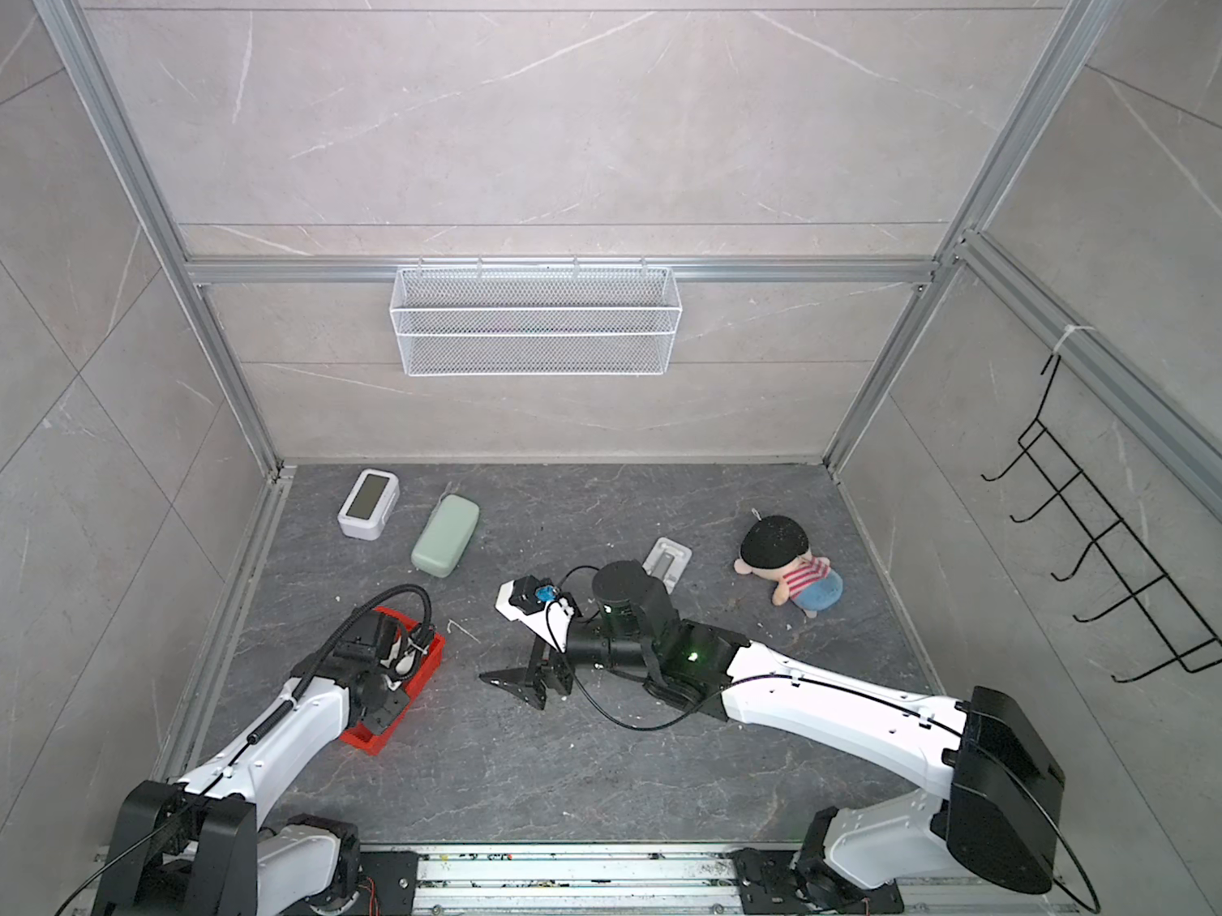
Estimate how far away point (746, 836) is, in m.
0.791
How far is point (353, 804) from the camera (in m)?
0.817
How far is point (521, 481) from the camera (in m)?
1.207
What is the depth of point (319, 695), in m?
0.584
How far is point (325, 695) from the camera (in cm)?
58.5
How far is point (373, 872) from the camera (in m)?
0.755
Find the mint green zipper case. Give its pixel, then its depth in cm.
(439, 550), 104.7 cm
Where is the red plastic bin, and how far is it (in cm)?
(357, 737), 81.1 cm
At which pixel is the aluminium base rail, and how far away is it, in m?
(346, 905), 0.723 m
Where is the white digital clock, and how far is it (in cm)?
(372, 498), 111.6 cm
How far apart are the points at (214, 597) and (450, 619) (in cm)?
44.9
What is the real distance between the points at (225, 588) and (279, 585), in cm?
13.3
